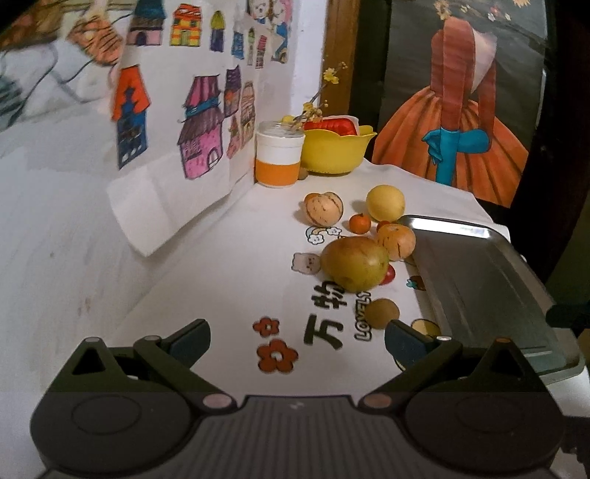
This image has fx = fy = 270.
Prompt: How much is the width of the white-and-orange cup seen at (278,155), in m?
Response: Roughly 0.08 metres.

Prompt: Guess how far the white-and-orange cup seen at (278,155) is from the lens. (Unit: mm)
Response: Approximately 423 millimetres.

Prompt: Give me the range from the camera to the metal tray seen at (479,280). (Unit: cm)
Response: It's about 29 centimetres away.

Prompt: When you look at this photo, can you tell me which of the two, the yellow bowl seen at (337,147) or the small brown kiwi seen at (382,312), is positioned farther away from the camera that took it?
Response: I think the yellow bowl.

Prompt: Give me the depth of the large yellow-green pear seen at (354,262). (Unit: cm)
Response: 23 centimetres, roughly.

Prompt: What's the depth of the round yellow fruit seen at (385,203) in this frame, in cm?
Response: Somewhere near 36 centimetres.

